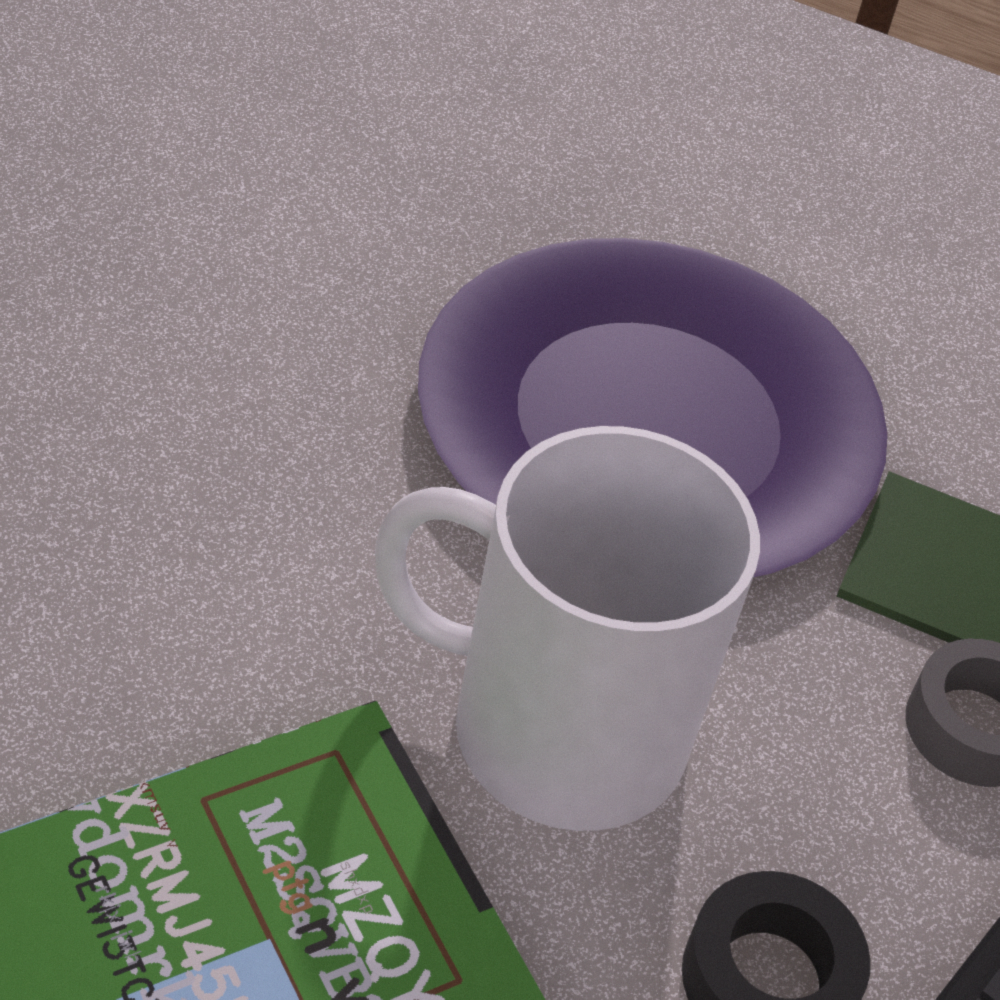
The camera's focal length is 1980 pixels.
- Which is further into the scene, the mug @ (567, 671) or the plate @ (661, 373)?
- the plate
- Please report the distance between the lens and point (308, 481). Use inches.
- about 28.4 inches
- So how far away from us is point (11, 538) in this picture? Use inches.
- about 27.0 inches
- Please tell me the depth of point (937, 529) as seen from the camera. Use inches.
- about 29.0 inches
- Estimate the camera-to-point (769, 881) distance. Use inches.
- about 24.1 inches
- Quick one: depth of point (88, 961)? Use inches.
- about 22.6 inches
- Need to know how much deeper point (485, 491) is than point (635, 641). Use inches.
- about 5.8 inches
